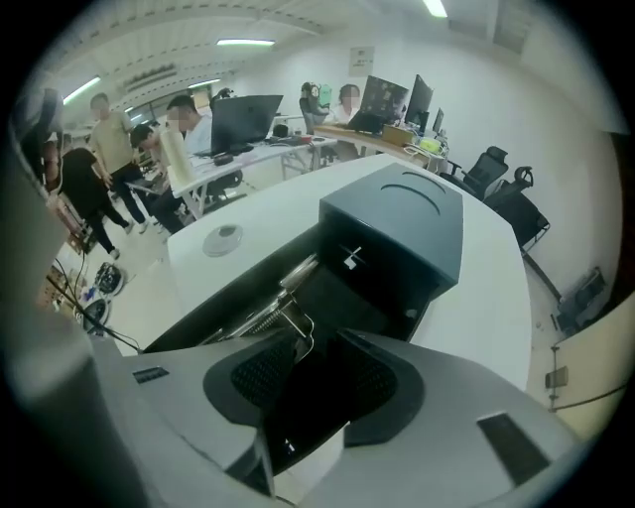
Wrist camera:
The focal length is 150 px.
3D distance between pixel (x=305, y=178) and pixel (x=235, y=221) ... 221 millimeters
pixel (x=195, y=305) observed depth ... 163 millimeters
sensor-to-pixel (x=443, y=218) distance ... 154 millimeters
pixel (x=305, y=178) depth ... 374 millimeters
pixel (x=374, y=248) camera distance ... 150 millimeters
